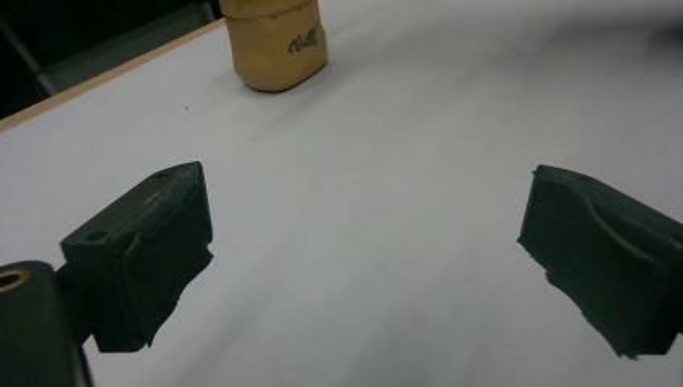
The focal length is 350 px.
Looking through the camera, the tan pouch at (276, 42) is about 26.8 centimeters away.
The distance from the tan pouch at (276, 42) to the surface at (314, 99) is 5.1 centimeters.
From where the picture was taken, the surface at (538, 195) is about 8.5 centimeters away.
The picture puts the surface at (550, 323) at a depth of 13.2 centimeters.
The camera sees the surface at (39, 210) at a depth of 22.8 centimeters.
In camera coordinates, the surface at (58, 141) has a depth of 29.5 centimeters.
The surface at (16, 83) is farther from the camera than the surface at (314, 99) by 97.0 centimeters.
Along the camera's viewing axis, the surface at (152, 131) is 28.4 centimeters out.
